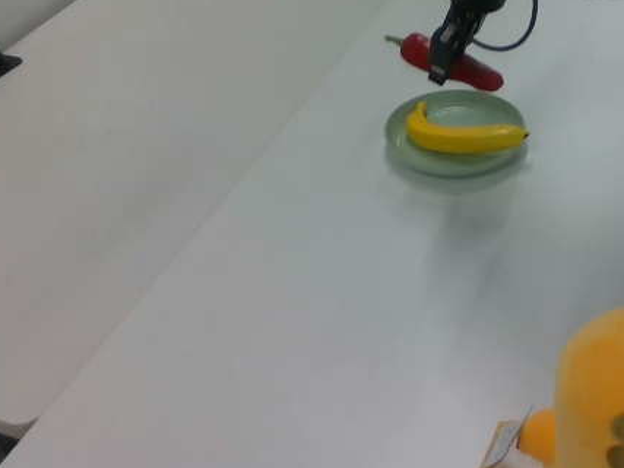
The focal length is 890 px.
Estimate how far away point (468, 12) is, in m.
0.995
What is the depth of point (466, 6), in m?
0.990
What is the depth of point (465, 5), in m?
0.990
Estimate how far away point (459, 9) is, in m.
0.996
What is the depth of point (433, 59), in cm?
104.2
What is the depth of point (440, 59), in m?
1.041
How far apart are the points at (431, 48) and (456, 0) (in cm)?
6.4
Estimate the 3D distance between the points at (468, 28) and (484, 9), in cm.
4.2
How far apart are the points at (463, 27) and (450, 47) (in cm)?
3.2
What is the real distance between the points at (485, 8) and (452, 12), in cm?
3.9
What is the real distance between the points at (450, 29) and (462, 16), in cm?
2.0
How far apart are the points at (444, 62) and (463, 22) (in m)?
0.052
